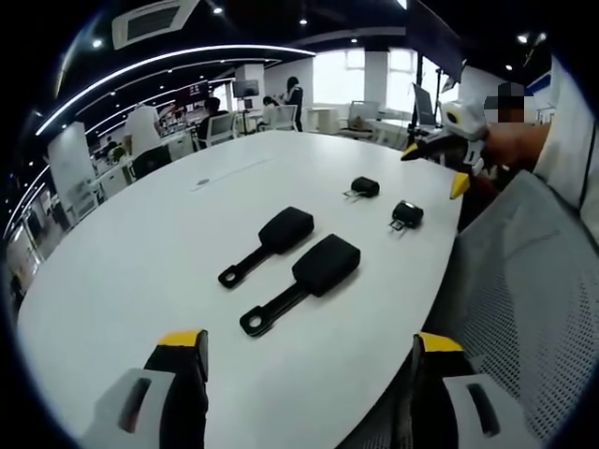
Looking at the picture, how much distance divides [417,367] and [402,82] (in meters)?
4.584

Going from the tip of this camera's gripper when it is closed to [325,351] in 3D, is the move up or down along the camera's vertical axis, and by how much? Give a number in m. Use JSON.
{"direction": "down", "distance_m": 0.046}

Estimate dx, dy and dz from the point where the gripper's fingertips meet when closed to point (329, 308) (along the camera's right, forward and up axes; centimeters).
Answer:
(1.9, 8.3, -1.4)

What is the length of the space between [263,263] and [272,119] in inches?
98.76

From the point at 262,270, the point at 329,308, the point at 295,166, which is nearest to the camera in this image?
the point at 329,308

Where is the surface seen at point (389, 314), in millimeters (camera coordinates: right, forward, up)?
(86, 188, -81)

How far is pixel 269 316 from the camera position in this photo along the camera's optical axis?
186 mm

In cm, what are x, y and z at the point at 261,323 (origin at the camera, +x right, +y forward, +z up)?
(-4.6, 17.9, -8.3)

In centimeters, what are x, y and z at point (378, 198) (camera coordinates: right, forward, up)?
(13.8, 37.0, 7.9)

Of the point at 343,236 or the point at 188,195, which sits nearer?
the point at 343,236

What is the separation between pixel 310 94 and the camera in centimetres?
393.2

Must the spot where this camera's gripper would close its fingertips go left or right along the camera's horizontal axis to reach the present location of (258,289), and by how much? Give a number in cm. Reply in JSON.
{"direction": "left", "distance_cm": 6.0}

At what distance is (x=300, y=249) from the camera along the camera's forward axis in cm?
26.6

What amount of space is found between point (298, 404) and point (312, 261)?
150mm

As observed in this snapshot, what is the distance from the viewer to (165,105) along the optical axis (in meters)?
2.812

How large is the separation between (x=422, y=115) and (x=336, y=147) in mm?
560

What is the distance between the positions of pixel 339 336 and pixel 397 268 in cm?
11.9

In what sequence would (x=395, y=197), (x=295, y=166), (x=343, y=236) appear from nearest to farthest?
(x=343, y=236)
(x=395, y=197)
(x=295, y=166)

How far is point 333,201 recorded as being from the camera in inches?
14.17

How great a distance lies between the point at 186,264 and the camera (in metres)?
0.239

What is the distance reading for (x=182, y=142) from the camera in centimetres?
195.7

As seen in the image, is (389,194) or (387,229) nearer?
(387,229)

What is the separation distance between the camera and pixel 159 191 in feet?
1.451

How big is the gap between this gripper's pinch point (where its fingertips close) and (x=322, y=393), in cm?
7.5

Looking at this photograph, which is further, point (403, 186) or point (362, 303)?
point (403, 186)

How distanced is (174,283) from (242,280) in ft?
0.321

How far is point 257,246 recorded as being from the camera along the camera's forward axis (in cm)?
27.1
